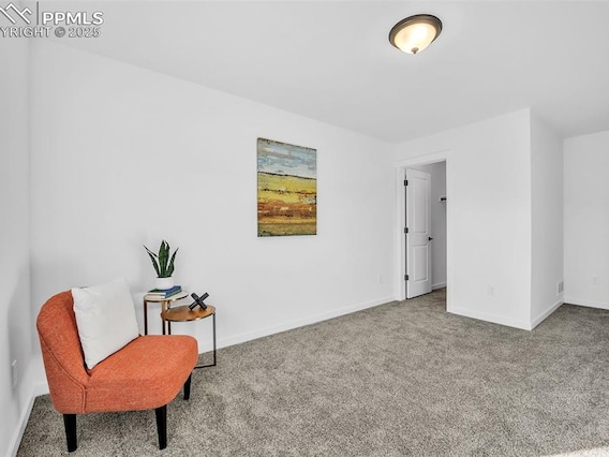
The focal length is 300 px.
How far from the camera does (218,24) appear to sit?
1.95 m

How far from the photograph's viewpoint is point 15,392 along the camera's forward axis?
5.45 ft

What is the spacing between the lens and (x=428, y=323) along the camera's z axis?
3492mm

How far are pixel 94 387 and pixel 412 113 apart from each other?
3.60 meters

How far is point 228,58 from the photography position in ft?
7.66

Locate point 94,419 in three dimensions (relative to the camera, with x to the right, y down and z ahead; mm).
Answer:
(-1232, 1128, 1806)

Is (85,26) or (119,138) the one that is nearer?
(85,26)

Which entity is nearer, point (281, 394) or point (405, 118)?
point (281, 394)

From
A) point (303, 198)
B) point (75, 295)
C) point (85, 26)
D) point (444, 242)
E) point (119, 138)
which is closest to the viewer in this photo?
point (75, 295)

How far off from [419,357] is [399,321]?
100 cm

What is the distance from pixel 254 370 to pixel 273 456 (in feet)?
3.04

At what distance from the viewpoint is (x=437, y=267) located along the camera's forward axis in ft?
18.0

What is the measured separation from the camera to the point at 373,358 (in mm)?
2591

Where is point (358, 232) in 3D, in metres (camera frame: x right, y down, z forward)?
(0.75, 0.05, 4.12)

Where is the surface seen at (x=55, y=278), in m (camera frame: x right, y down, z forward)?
(-1.75, 0.35, 2.17)

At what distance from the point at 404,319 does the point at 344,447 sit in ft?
7.72

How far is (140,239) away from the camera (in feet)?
8.07

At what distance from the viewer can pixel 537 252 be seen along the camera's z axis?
3410 mm

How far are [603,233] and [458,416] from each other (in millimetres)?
4056

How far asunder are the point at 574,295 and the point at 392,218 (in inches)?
111

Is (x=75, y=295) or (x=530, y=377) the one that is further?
(x=530, y=377)

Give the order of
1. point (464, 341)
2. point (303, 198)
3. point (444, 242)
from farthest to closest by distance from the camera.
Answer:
point (444, 242), point (303, 198), point (464, 341)

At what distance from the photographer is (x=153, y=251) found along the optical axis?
99.1 inches
